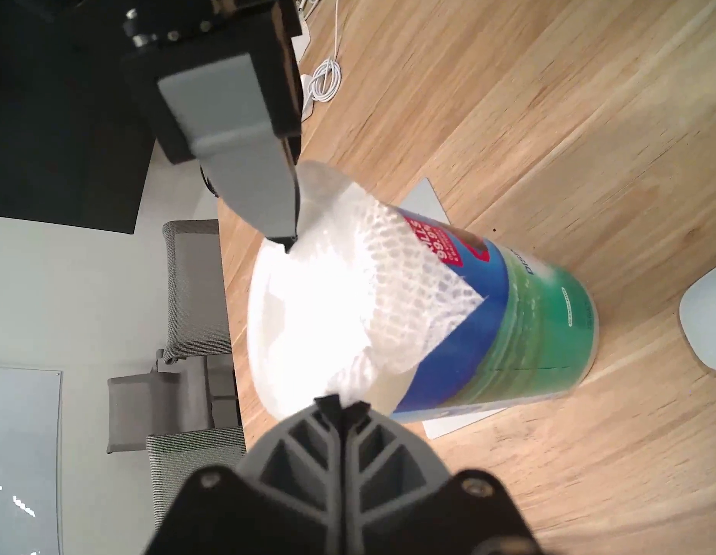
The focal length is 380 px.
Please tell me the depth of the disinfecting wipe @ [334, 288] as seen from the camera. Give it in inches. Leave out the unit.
5.3
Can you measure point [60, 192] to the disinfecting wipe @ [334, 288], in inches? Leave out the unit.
46.5
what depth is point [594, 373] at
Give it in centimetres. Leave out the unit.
24.8
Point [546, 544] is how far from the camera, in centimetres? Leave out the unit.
24.8
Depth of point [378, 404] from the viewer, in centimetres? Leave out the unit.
13.2
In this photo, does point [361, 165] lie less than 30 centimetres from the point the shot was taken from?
nope
